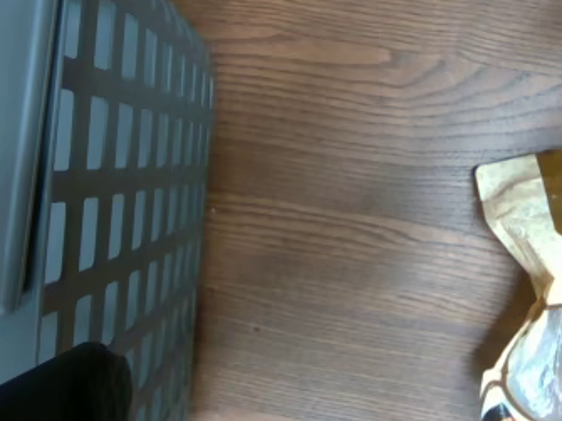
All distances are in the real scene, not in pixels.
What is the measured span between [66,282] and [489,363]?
319mm

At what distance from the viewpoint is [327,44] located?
400 mm

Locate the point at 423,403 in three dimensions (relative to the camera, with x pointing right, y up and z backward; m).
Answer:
(0.108, -0.146, -0.405)

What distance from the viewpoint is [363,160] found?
401 millimetres

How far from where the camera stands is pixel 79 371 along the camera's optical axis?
0.308ft

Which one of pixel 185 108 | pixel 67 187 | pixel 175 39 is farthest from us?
pixel 185 108

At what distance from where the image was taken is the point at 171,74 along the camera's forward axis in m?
0.292

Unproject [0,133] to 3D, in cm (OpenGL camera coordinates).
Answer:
(-6.6, 1.9, -14.3)

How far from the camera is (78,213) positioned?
185 mm

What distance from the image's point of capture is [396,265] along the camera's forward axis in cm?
40.1

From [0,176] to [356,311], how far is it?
30.5cm

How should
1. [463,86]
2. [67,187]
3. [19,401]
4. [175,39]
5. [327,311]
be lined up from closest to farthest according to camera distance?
[19,401] → [67,187] → [175,39] → [463,86] → [327,311]

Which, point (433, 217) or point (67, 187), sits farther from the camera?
point (433, 217)

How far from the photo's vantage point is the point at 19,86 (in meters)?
0.141

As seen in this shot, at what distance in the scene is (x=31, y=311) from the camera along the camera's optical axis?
157 millimetres

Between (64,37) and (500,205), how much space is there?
295mm

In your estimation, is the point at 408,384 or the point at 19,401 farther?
the point at 408,384

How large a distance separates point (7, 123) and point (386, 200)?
0.294 meters

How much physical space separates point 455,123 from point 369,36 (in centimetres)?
9.1

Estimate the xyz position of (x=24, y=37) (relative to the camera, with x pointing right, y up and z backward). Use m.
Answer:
(-0.060, 0.041, -0.140)

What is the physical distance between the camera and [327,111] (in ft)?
1.323

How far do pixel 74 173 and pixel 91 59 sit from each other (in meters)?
0.036
